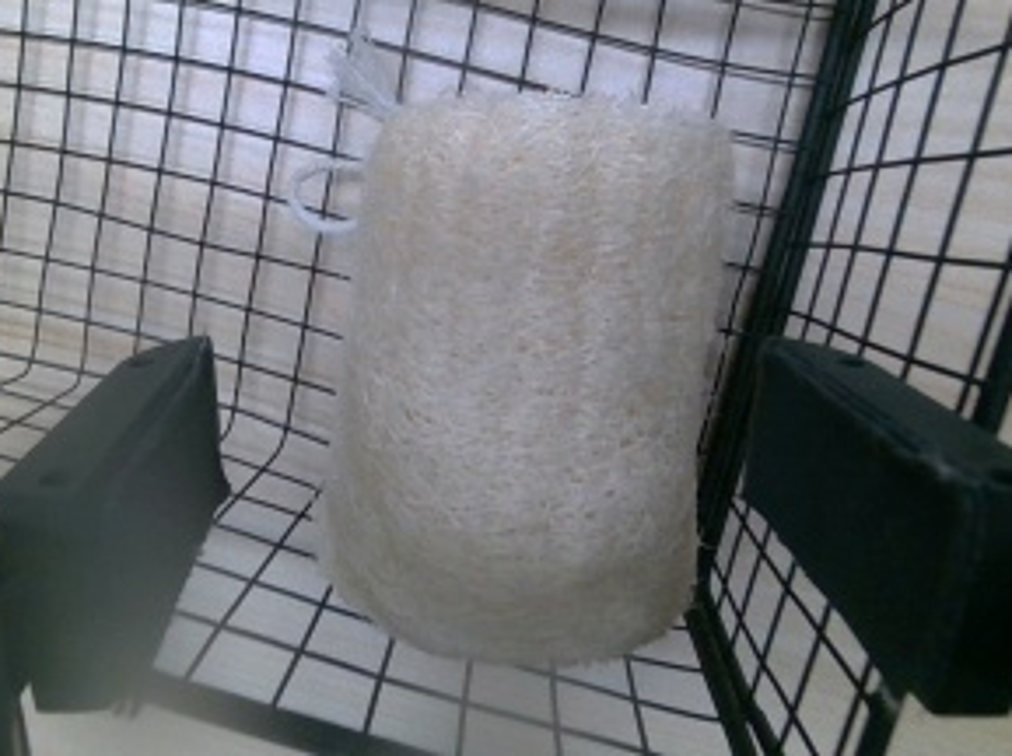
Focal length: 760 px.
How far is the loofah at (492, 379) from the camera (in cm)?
10.5
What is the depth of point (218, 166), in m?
0.17
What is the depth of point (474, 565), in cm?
10.5
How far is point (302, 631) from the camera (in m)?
0.19
